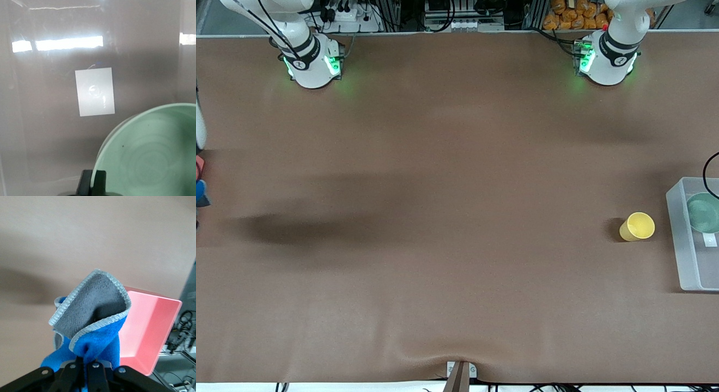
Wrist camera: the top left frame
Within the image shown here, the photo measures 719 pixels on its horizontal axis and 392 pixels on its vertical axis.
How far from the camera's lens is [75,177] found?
239 millimetres

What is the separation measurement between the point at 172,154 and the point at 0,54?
7.41 inches

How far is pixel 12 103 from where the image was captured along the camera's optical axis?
0.225 metres

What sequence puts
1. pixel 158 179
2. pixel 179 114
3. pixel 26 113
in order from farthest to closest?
pixel 26 113
pixel 158 179
pixel 179 114

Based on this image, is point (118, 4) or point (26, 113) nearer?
point (118, 4)

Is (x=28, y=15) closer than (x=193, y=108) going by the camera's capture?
No

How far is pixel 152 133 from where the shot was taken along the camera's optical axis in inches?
7.78

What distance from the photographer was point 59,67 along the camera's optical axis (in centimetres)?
21.8

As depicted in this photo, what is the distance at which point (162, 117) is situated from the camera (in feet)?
0.634

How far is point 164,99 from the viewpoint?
8.68 inches

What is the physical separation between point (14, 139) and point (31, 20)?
11.9 centimetres

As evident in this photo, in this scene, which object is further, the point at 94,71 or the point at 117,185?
the point at 94,71

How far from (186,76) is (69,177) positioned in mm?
162

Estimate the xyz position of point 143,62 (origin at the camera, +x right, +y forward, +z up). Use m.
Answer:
(0.044, 0.215, 0.034)

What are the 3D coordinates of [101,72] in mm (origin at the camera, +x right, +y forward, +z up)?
(3, 218, 25)

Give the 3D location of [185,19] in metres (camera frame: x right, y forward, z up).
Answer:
(0.082, 0.206, 0.073)

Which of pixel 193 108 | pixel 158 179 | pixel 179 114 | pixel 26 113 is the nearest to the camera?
pixel 193 108

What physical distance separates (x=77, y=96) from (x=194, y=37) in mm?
126

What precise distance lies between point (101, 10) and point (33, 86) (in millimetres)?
98

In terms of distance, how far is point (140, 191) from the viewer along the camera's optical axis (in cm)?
20.2

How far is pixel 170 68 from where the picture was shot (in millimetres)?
214

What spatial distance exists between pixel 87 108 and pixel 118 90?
36mm

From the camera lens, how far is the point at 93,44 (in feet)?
0.699
